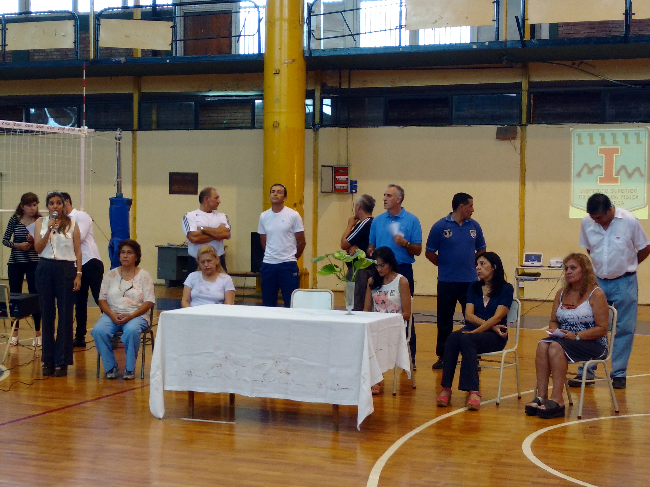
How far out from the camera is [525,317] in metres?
10.7

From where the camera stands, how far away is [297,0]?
11.6 meters

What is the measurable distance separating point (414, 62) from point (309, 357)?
8315 mm

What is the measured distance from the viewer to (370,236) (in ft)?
22.3

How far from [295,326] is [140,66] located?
8.90 meters

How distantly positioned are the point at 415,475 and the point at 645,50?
9080 mm

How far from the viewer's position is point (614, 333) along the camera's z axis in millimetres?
5555

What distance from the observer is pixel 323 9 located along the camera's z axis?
1349 centimetres

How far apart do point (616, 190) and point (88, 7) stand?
370 inches

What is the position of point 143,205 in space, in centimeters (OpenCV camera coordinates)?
(-314, -66, 1352)

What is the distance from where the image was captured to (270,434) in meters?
4.75

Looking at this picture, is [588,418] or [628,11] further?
[628,11]

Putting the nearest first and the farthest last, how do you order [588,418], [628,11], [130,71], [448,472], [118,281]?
[448,472] → [588,418] → [118,281] → [628,11] → [130,71]

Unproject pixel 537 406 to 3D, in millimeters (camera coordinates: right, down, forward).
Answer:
(1405, 1082, 5306)

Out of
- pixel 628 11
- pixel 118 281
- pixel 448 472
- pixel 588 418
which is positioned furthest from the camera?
pixel 628 11

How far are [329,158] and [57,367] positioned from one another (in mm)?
7203

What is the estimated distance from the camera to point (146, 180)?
1346cm

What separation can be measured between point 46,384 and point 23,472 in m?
2.26

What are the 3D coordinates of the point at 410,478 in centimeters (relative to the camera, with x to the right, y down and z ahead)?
(42, 116, 394)

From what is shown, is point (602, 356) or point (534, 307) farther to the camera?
point (534, 307)

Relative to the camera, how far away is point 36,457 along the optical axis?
4.13m

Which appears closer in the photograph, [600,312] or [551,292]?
[600,312]

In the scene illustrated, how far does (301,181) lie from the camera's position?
11942 millimetres
